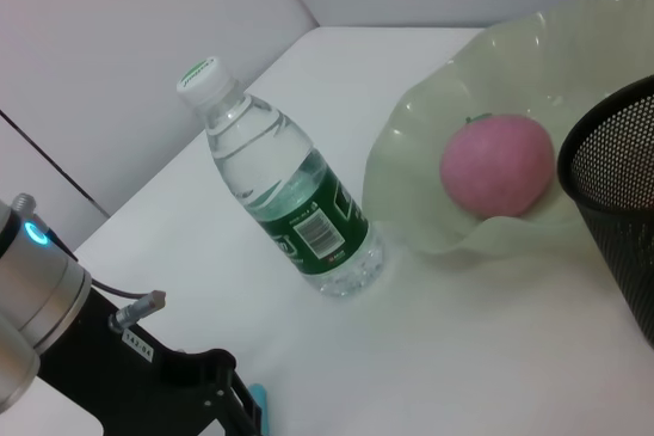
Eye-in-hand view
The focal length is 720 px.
Please estimate the real-world length of the bottle, taking its longest visible dimension. Answer in a sentence. Answer: Based on the photo, the length of the bottle is estimated at 179 mm.
